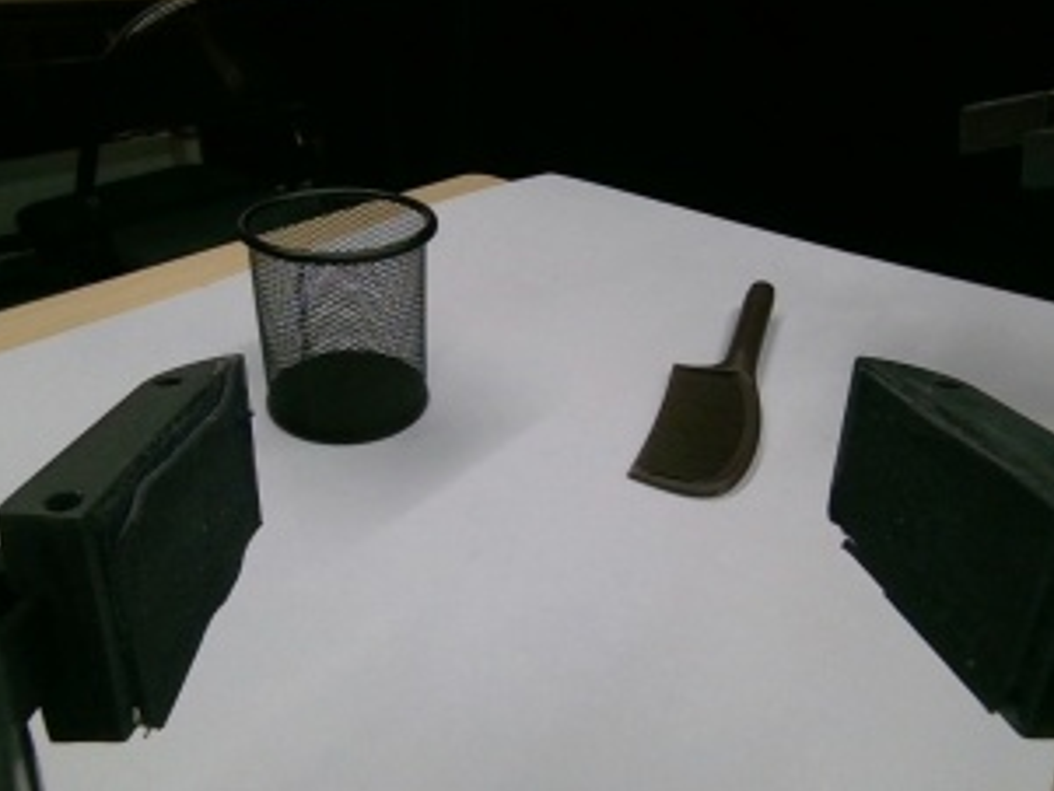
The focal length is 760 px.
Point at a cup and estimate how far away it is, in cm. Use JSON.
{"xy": [344, 306], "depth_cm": 33.1}
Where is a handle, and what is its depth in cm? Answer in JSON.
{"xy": [747, 341], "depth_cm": 44.3}
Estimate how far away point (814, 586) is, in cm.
30.5
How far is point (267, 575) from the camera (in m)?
0.30
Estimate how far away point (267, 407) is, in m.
0.38
